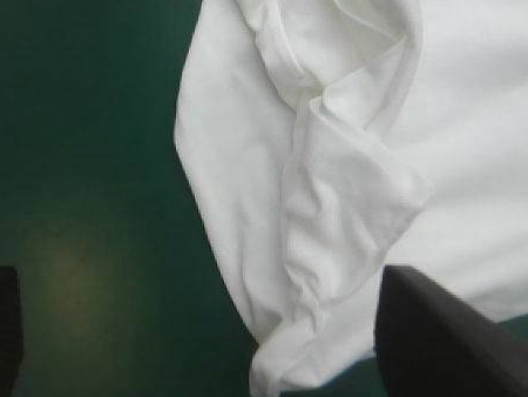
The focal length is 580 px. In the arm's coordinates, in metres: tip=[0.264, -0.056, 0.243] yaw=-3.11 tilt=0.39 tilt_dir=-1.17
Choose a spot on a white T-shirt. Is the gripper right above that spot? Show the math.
White T-shirt: at (378, 99)
Spot straight below the gripper: (251, 215)
Gap right in the picture ≈ 0.062 m
Gap up in the picture ≈ 0.055 m
Picture right, in the arm's axes = (cos(yaw), sin(yaw)) = (cos(-3.11), sin(-3.11)) = (-1.000, -0.032)
Picture up, in the arm's axes = (-sin(yaw), cos(yaw)) = (0.032, -1.000)
Move = gap right × picture right + gap up × picture up = 0.062 × (-1.000, -0.032) + 0.055 × (0.032, -1.000) = (-0.060, -0.057) m
Goal = tip + move = (0.264, -0.056) + (-0.060, -0.057) = (0.204, -0.113) m
Distance to move = √((-0.060)² + (-0.057)²) = 0.083 m
Lined up (within 0.02 m)? 0.083 ≥ 0.02, so no
